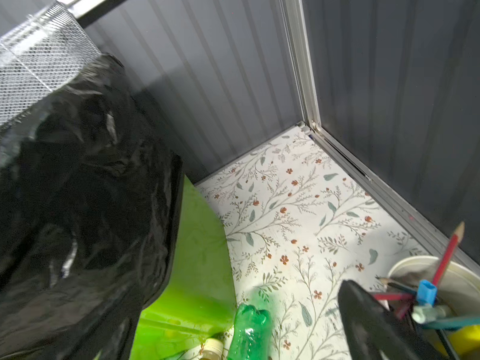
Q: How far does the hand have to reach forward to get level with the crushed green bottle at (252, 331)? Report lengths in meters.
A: 0.110 m
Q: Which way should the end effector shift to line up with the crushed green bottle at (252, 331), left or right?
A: right
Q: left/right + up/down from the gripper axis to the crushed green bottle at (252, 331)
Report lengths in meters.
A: right by 0.019 m and down by 0.244 m
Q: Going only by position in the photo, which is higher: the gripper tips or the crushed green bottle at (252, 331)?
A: the gripper tips
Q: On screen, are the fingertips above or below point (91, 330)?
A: above
